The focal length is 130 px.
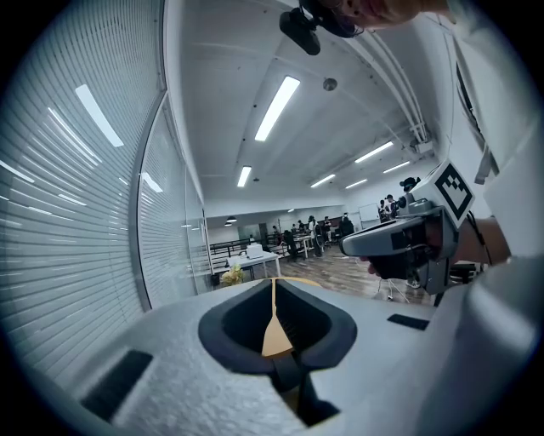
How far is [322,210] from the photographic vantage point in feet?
20.358

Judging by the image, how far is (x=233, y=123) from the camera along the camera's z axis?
240.4 centimetres

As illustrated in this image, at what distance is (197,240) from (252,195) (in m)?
3.496

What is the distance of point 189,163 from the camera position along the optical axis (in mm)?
1808

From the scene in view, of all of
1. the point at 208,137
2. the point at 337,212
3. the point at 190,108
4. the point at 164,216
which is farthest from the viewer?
the point at 337,212

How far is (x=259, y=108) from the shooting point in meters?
2.208

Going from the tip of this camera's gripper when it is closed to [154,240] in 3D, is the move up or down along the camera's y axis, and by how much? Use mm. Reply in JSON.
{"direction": "down", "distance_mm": 88}

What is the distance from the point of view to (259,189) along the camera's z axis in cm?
546.3

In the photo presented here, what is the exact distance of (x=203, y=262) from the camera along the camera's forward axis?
2.467 meters

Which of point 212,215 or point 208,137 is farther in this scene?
point 212,215

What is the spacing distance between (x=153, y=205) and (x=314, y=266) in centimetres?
395.3

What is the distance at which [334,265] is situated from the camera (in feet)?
11.039

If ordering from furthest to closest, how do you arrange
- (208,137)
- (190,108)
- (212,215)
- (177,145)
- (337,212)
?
(337,212)
(212,215)
(208,137)
(190,108)
(177,145)

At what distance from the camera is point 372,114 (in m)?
2.307

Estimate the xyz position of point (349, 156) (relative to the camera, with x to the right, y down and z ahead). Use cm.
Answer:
(313.3, -247.7, 445.5)

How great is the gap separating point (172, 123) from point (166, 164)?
43.0 cm

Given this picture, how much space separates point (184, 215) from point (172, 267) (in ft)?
2.560

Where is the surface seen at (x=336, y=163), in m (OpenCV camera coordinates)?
(2.785, -2.337, 5.038)

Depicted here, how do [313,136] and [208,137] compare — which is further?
[313,136]

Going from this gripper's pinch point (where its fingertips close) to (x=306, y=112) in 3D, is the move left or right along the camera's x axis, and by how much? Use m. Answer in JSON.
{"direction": "right", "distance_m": 0.774}

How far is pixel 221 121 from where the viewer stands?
7.472 feet

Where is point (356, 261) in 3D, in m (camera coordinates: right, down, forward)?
(2.335, 1.238, 3.086)

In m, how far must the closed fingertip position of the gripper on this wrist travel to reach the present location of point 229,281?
0.780

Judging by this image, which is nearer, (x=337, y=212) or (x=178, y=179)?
(x=178, y=179)

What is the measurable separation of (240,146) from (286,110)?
1598mm

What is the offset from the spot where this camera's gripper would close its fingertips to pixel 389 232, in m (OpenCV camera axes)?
(0.125, -0.037, 0.005)

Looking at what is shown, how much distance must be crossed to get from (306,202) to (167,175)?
582.9 cm
